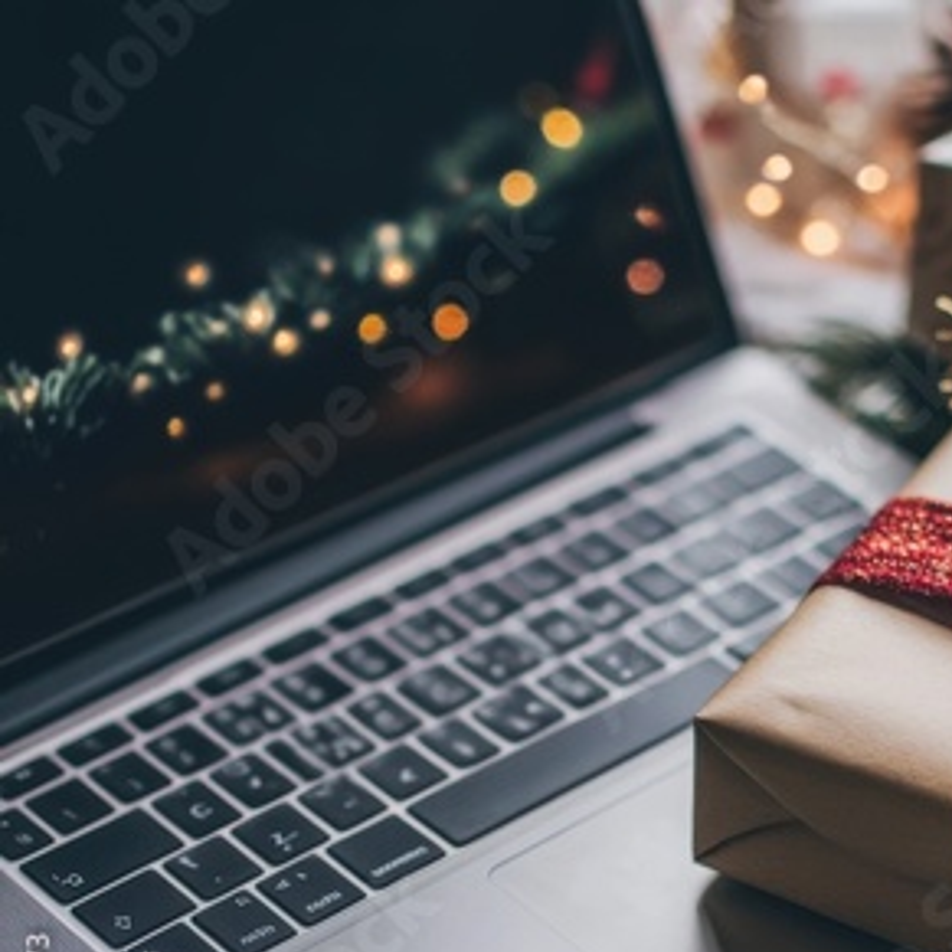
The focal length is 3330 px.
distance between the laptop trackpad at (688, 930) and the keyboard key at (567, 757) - 7.3 centimeters
